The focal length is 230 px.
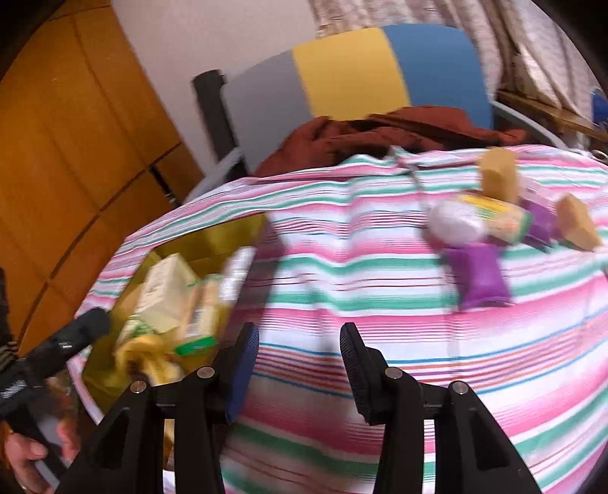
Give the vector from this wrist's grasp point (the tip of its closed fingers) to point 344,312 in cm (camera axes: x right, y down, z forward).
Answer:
(4.0, 0.5, 7.0)

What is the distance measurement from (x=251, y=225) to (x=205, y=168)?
1.380m

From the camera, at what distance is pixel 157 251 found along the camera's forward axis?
0.371 meters

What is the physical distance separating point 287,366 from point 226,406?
0.411ft

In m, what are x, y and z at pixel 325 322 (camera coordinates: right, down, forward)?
(0.024, 0.050, 0.198)

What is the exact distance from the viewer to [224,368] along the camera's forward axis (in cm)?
8.0

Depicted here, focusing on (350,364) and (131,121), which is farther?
(131,121)

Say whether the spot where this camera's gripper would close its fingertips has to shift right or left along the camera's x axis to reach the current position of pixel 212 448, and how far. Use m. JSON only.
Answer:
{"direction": "left", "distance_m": 0.024}

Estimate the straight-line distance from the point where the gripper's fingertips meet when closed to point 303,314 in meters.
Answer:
0.084

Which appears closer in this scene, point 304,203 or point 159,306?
point 159,306

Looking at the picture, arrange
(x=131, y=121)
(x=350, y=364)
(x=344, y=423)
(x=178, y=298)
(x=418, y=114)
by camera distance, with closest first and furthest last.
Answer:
(x=350, y=364)
(x=344, y=423)
(x=178, y=298)
(x=418, y=114)
(x=131, y=121)

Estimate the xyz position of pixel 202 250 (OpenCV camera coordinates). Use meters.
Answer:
(-0.147, -0.023, 0.337)

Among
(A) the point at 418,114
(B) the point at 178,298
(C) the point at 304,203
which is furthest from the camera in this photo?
(A) the point at 418,114

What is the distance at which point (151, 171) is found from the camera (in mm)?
1002

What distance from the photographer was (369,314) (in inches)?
7.40

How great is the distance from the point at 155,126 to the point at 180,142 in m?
0.217

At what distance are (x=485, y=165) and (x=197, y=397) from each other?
0.299m

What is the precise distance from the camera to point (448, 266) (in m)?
0.185

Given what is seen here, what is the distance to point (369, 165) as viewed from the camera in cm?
34.0

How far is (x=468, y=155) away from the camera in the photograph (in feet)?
0.923

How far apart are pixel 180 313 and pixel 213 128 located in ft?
3.605

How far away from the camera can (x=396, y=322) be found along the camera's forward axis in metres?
0.172

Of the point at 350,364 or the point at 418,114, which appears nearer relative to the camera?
the point at 350,364

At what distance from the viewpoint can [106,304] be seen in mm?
439

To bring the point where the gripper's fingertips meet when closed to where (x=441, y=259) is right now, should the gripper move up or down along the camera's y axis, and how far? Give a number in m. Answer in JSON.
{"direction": "up", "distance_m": 0.042}

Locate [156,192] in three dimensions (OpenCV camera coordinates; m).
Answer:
(-0.761, -0.394, 1.038)

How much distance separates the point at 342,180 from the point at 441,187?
163 millimetres
